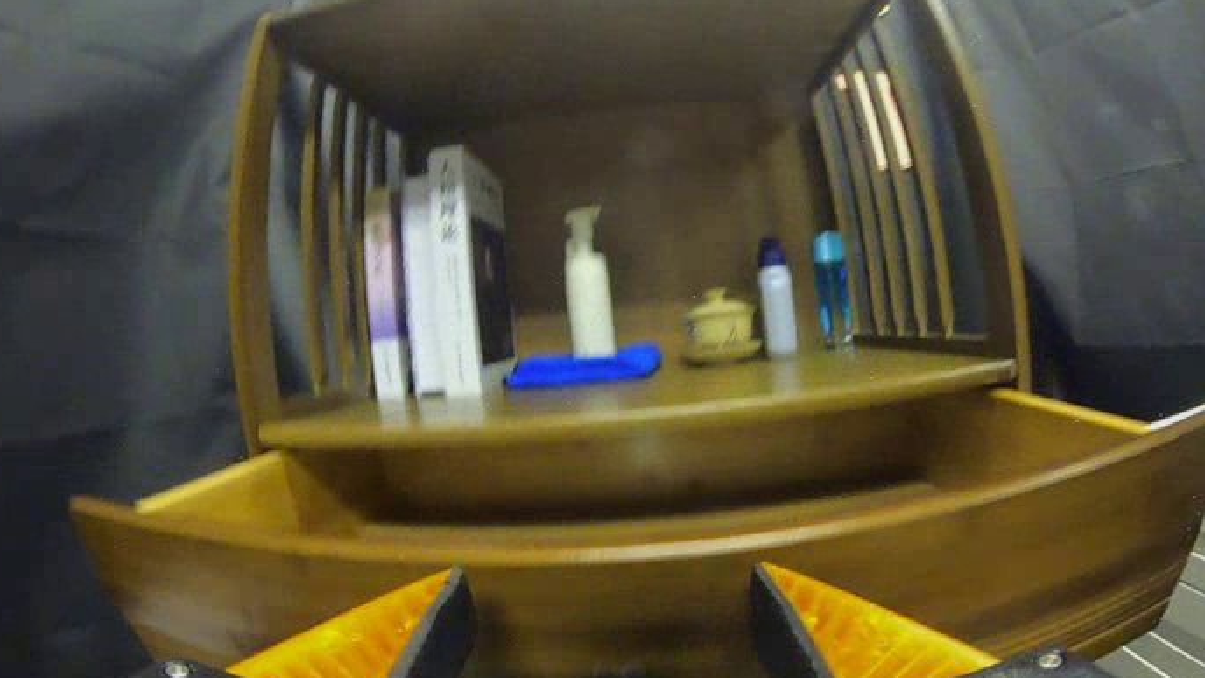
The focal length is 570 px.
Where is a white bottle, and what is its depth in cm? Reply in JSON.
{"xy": [589, 286], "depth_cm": 57.6}
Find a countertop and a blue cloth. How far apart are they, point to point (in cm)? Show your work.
Countertop: pixel (643, 405), depth ≈ 35.9 cm
Blue cloth: pixel (584, 367), depth ≈ 53.1 cm
Difference across the image ≈ 4.7 cm
Depth difference = 53.1 − 35.9 = 17.2 cm
Distance = √(difference across the image² + depth difference²) = √(4.7² + 17.2²) = 17.8 cm
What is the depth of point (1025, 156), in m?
0.913
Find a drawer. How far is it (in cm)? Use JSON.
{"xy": [661, 566], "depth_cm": 14.7}
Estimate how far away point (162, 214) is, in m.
0.819
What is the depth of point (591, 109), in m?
0.663
